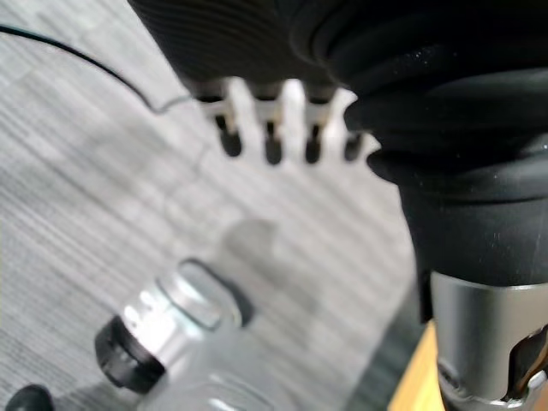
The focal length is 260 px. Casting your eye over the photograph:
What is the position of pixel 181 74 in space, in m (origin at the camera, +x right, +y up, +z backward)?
(-0.042, 0.057, -0.107)

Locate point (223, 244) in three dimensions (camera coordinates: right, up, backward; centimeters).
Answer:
(-12.9, -7.0, -56.9)

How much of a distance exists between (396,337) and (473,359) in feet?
2.259

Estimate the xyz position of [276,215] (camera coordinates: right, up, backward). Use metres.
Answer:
(-0.015, -0.006, -0.623)

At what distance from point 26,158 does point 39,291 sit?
0.245 metres

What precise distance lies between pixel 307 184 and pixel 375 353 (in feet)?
1.482

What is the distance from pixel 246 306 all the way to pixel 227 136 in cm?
47.0

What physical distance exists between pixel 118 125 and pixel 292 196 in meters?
0.404

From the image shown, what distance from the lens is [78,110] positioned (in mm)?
516

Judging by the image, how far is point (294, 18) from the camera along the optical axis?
63mm

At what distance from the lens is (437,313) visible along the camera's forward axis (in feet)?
0.263

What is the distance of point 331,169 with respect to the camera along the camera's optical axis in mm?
693

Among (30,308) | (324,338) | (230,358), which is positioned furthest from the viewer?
(324,338)

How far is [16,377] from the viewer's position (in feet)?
1.383

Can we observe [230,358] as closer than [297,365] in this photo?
Yes

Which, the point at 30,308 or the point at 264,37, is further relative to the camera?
the point at 30,308

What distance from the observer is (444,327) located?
0.079 metres

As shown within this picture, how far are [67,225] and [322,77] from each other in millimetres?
566

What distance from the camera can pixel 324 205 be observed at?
2.192 ft

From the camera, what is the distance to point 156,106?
53.2cm

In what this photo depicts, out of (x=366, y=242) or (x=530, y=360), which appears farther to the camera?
(x=366, y=242)

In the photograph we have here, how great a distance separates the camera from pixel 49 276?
45.9cm

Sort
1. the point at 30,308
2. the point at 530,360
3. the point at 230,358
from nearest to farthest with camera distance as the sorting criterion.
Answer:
1. the point at 530,360
2. the point at 230,358
3. the point at 30,308
